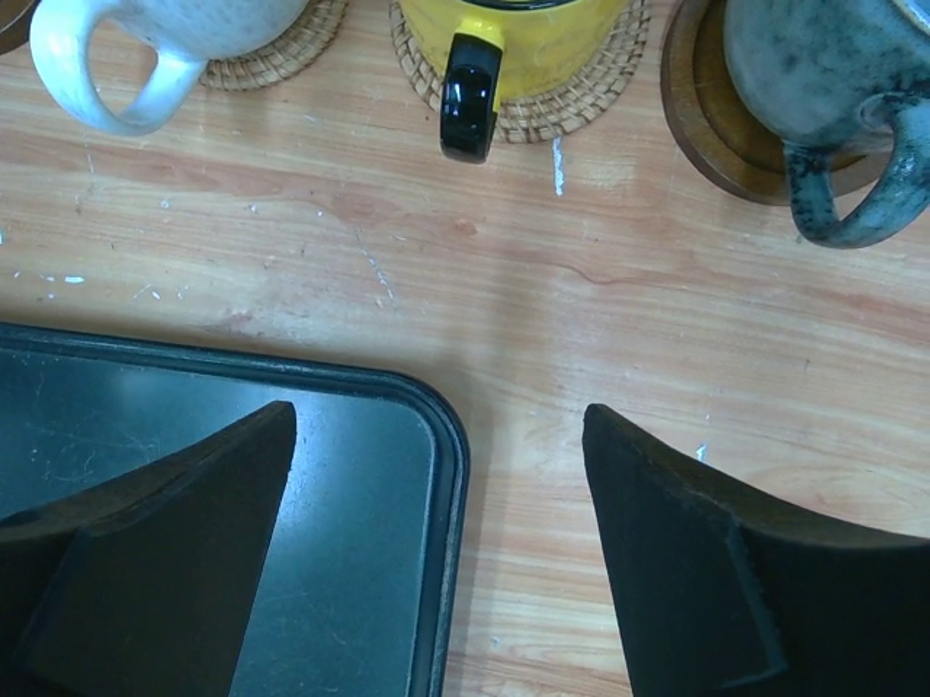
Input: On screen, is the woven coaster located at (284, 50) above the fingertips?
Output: Yes.
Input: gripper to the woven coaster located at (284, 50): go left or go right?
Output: Left.
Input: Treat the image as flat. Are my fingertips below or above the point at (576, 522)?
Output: Above.
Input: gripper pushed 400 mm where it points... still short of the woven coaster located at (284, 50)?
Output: No.
